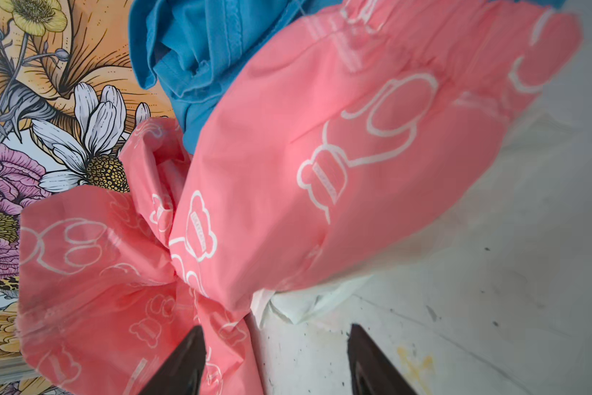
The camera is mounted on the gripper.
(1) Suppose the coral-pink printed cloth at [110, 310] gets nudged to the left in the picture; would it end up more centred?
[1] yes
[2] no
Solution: 2
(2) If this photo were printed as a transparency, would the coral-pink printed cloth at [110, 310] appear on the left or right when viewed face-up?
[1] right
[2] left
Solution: 2
